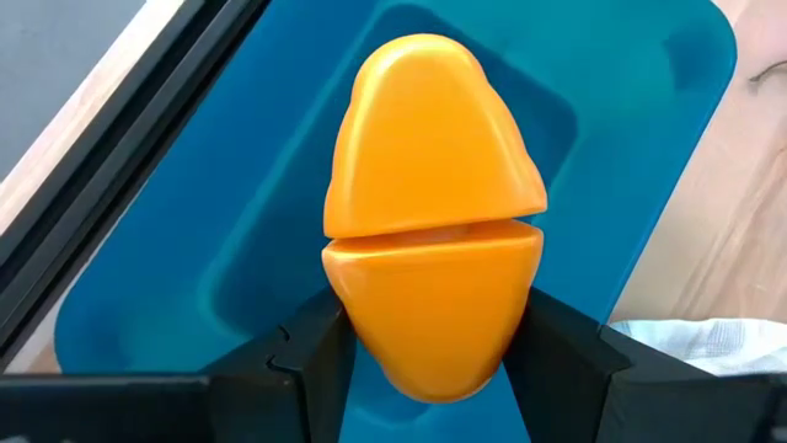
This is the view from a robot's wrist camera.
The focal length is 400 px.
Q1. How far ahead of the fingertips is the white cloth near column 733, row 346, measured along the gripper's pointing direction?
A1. Approximately 4.8cm

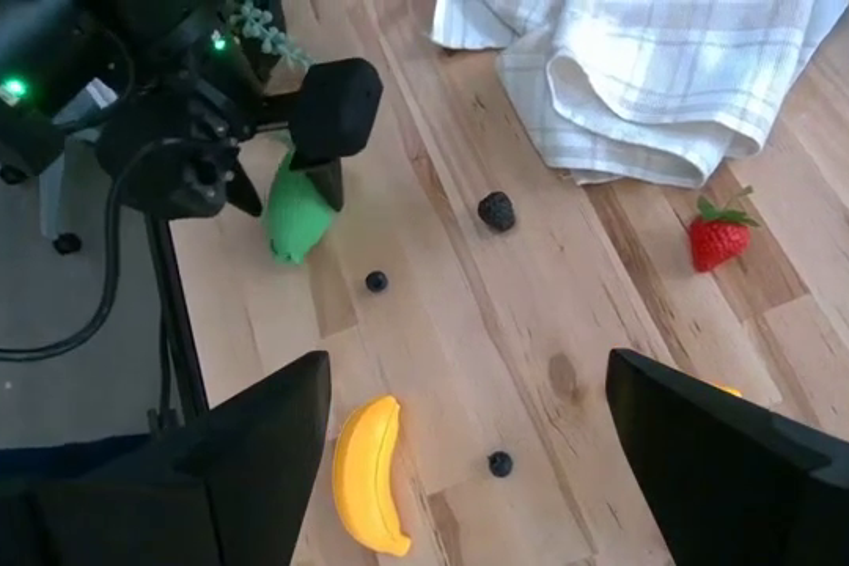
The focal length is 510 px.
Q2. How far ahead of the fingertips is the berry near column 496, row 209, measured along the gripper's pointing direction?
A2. Approximately 24.5cm

